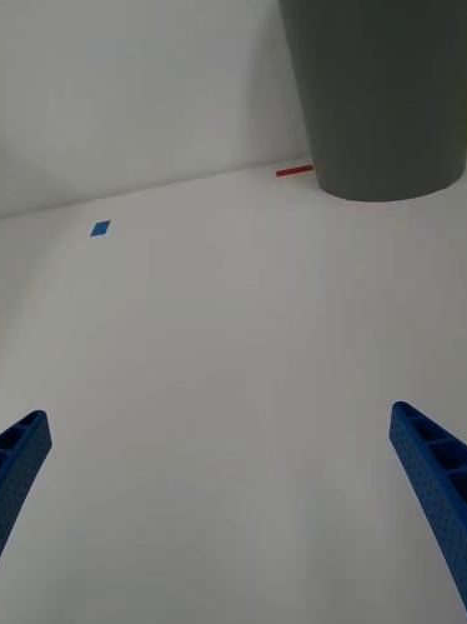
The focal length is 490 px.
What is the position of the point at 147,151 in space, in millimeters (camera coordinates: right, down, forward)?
(-113, -211, 633)

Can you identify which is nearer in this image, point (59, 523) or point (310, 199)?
point (59, 523)

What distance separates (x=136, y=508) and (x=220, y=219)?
0.342 meters

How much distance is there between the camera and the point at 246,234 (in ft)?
1.628

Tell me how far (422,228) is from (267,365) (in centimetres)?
21.0

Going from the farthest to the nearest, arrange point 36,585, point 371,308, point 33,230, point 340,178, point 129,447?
point 33,230 > point 340,178 > point 371,308 > point 129,447 > point 36,585

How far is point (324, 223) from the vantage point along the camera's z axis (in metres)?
0.482

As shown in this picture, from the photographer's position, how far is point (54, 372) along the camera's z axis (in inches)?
14.79

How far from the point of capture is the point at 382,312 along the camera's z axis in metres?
0.356

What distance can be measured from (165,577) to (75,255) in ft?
1.239

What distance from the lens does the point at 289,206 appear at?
20.81 inches

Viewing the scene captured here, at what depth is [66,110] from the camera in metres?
0.598

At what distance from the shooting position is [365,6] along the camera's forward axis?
1.232 feet

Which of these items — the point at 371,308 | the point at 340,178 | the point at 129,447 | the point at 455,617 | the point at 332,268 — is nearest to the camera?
the point at 455,617

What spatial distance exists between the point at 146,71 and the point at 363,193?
0.302 meters

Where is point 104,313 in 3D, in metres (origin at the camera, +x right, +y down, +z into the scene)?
(-0.114, 0.001, 0.431)

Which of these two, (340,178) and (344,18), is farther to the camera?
(340,178)

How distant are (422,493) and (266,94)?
1.861 ft

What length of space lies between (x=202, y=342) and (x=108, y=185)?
14.90 inches

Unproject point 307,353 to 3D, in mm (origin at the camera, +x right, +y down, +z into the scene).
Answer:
(50, 27, 336)

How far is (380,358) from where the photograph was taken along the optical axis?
31.9cm

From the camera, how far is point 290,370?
325mm

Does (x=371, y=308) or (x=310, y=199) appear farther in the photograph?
(x=310, y=199)
